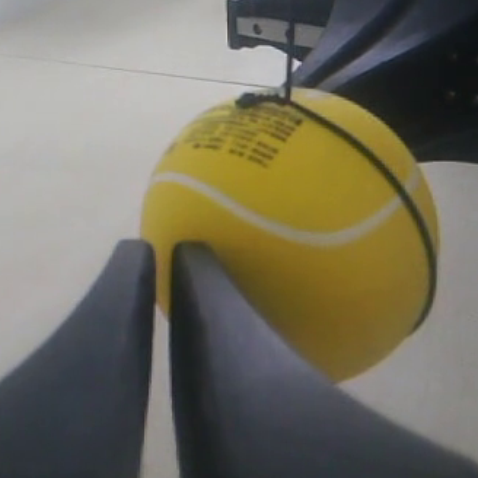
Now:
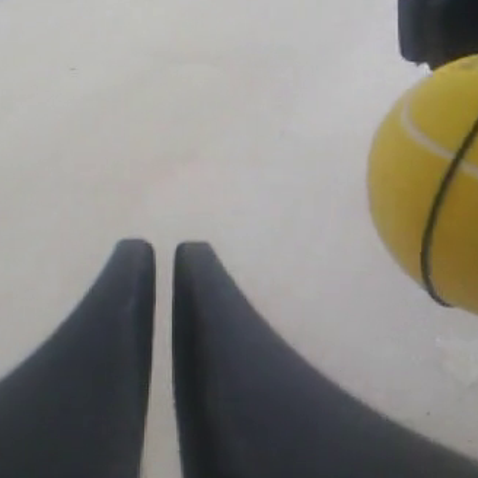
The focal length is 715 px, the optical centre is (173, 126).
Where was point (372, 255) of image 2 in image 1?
hidden
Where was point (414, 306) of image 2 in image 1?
hidden
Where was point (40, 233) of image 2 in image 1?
out of view
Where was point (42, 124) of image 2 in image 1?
out of view
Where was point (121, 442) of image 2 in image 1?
on the gripper
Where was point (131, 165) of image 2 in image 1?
out of view
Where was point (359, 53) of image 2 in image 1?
hidden
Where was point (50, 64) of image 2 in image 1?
out of view
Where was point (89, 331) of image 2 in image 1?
on the gripper
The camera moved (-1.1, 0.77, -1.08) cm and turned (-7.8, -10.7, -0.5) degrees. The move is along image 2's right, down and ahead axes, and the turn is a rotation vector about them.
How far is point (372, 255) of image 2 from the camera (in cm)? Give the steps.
Same point in image 1: hidden, so can't triangulate
Depth ≈ 42.9 cm
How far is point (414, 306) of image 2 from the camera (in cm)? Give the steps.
Same point in image 1: hidden, so can't triangulate
Depth ≈ 39.4 cm
